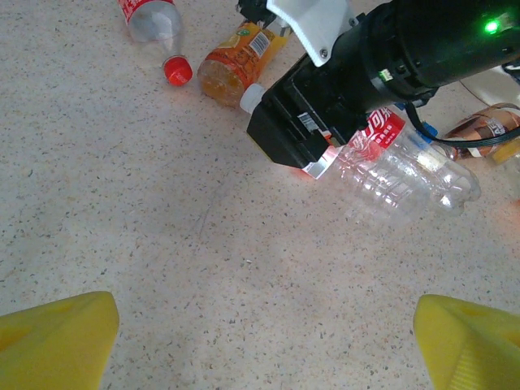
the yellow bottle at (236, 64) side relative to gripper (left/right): Left
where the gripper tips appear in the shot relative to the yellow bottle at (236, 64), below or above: Below
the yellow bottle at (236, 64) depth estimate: 33.8 cm
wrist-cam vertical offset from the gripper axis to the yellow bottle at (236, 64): 4.3 cm up
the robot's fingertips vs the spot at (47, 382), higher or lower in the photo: Higher
